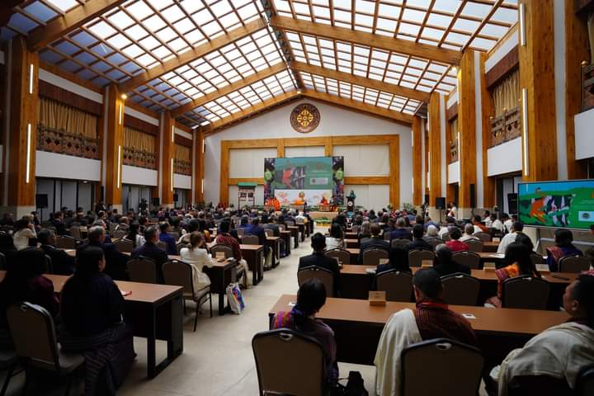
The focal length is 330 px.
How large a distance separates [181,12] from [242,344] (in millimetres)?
11364

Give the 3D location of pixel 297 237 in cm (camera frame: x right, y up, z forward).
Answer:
(1, -122, 1016)

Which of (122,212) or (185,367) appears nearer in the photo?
(185,367)

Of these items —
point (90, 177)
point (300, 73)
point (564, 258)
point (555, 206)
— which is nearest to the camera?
point (564, 258)

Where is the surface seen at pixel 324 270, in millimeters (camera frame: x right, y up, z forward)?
(285, -745, 3367)

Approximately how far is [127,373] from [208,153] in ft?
70.5

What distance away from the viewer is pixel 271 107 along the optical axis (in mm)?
22141

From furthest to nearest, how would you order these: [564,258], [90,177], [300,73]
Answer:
1. [300,73]
2. [90,177]
3. [564,258]

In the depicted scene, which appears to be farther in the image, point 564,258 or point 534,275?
point 564,258

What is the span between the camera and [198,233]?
407cm

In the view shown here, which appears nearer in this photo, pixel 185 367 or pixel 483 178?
pixel 185 367

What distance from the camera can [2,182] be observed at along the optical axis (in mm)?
9539

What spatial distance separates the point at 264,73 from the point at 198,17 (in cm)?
588

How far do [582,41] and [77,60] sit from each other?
14642 millimetres

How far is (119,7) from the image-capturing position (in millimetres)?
9820

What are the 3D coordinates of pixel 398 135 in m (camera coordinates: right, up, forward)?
(6.36, 3.92, 20.53)

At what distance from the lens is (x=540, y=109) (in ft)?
21.3

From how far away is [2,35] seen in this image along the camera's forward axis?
9.36 meters

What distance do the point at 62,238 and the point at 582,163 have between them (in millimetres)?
9846

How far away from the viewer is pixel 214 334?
3602 mm

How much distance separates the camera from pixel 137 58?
12859 mm

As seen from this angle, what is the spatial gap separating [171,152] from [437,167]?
45.4ft

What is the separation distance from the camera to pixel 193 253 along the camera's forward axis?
4078 mm
